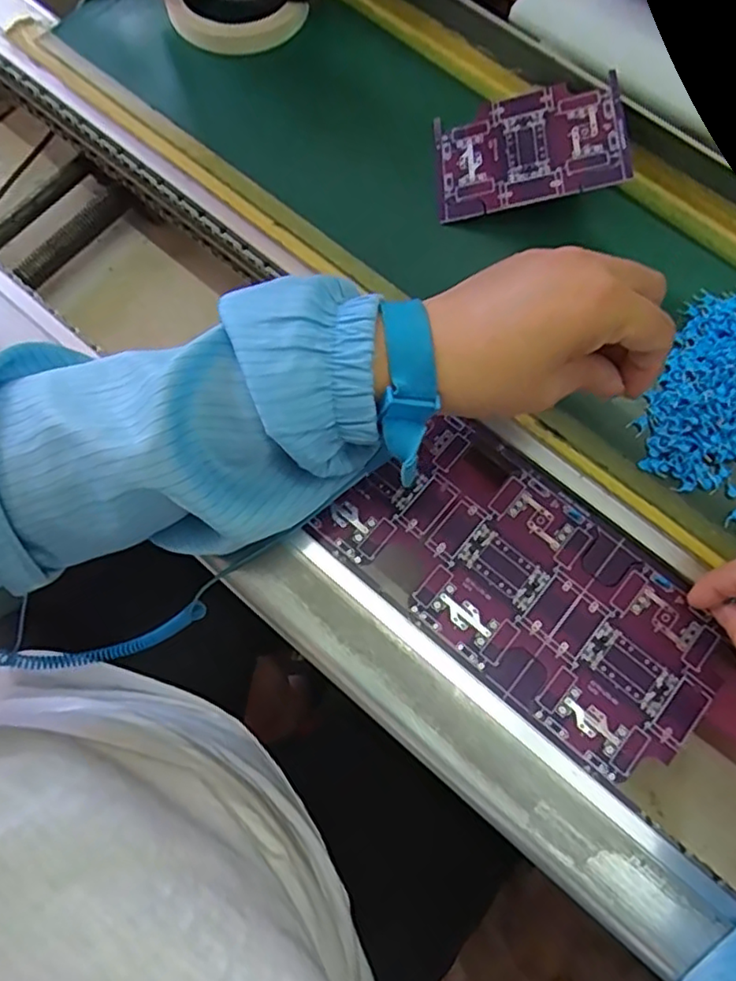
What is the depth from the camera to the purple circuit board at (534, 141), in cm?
39.7
